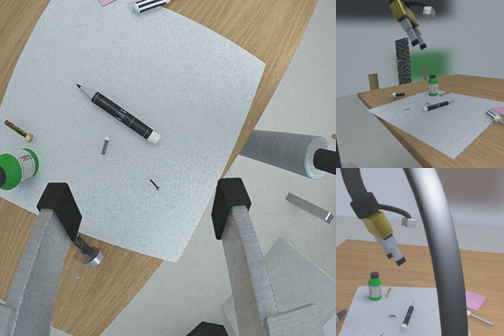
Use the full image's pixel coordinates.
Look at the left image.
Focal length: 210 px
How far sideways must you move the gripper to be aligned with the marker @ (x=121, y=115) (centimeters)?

left by 4.5 centimeters

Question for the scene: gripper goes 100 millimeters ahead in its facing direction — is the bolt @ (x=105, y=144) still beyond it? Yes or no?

yes

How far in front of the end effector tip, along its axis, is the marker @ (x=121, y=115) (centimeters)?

20.6 centimeters

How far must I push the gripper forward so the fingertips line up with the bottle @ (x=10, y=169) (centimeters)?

10.8 centimeters

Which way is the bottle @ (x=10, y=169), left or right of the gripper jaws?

left

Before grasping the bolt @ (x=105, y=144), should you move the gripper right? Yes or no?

no

